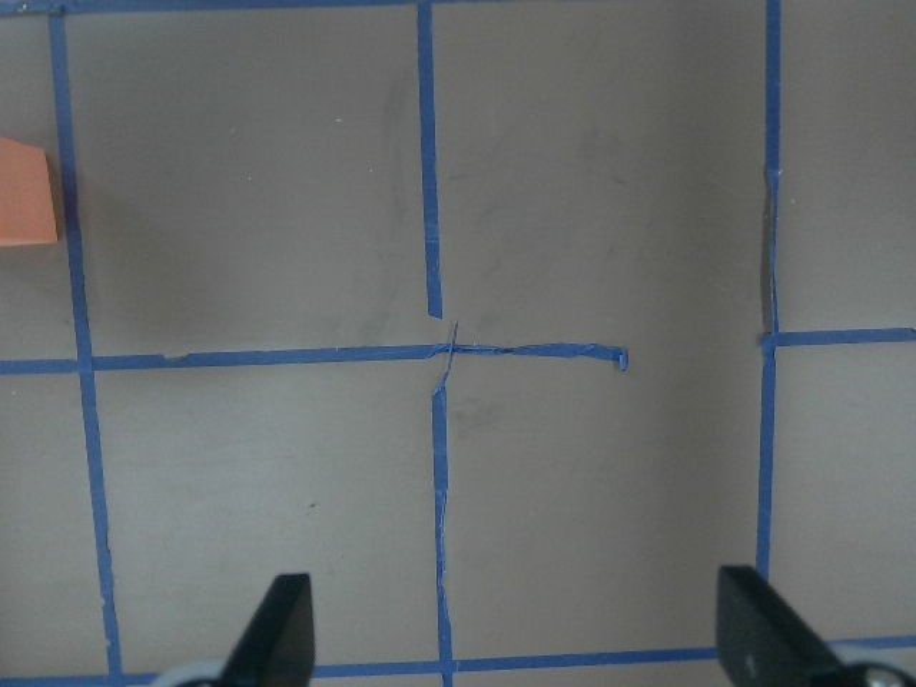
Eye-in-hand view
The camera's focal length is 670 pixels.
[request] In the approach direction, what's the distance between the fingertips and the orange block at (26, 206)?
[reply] 26.7 centimetres
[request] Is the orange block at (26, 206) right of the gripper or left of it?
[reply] left
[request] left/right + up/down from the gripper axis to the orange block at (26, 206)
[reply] left: 28.8 centimetres / up: 11.8 centimetres
